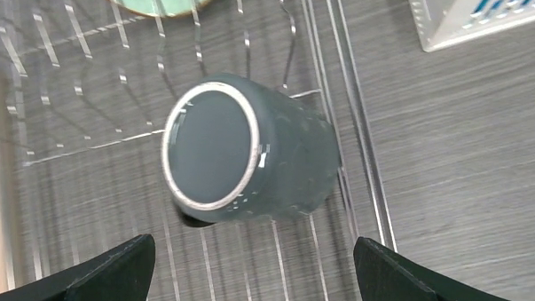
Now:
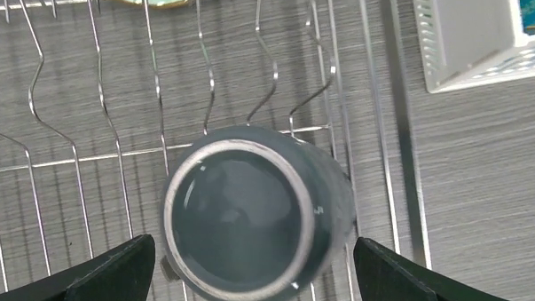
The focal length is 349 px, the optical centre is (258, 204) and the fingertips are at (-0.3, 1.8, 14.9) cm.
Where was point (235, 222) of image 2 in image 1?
[208, 150]
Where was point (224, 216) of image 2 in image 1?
[201, 147]
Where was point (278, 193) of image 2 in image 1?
[235, 120]
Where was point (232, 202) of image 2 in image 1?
[205, 135]
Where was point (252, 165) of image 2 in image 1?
[217, 102]
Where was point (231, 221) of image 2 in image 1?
[205, 150]
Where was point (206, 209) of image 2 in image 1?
[188, 145]
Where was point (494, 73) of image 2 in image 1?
[485, 20]
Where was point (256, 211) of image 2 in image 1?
[221, 138]
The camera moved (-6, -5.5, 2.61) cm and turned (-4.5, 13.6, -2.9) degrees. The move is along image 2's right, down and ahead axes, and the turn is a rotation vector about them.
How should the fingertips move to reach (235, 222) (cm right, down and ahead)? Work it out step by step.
In image 1: (208, 150)
Lens distortion: small
Without the rotation = (208, 150) rotated by (4.5, -13.6, 2.9) degrees = (121, 112)
Disparity in x = 121 − 235 = -114 px
Pixels from centre = 121 − 258 = -137 px
Depth = (focal length × move right − pixels from centre × move ahead) ÷ disparity = (349 × (-6) − (-137) × 2.61) ÷ (-114) = (-2094 − (-357.57)) ÷ (-114) = -1736.43 ÷ (-114) = 15.2 cm
Right of the camera = (x − centre x) × depth ÷ focal length = (235 − 258) × 15.2 ÷ 349 = -1.0 cm
Down from the camera = (y − centre y) × depth ÷ focal length = (222 − 204) × 15.2 ÷ 349 = 0.8 cm
From the fingertips = (right, down, depth) − fingertips = (-1.0, 0.8, 15.2) − (-0.3, 1.8, 14.9) = (-0.7, -1.0, 0.3) cm
Between the fingers? maybe
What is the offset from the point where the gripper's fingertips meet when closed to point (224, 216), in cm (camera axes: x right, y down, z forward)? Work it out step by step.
In image 1: (201, 147)
Lens distortion: small
Without the rotation = (201, 147) rotated by (4.5, -13.6, 2.9) degrees = (113, 108)
Disparity in x = 113 − 224 = -111 px
Pixels from centre = 113 − 258 = -145 px
Depth = (focal length × move right − pixels from centre × move ahead) ÷ disparity = (349 × (-6) − (-145) × 2.61) ÷ (-111) = (-2094 − (-378.45)) ÷ (-111) = -1715.55 ÷ (-111) = 15.5 cm
Right of the camera = (x − centre x) × depth ÷ focal length = (224 − 258) × 15.5 ÷ 349 = -1.5 cm
Down from the camera = (y − centre y) × depth ÷ focal length = (216 − 204) × 15.5 ÷ 349 = 0.5 cm
From the fingertips = (right, down, depth) − fingertips = (-1.5, 0.5, 15.5) − (-0.3, 1.8, 14.9) = (-1.2, -1.3, 0.6) cm
Between the fingers? maybe
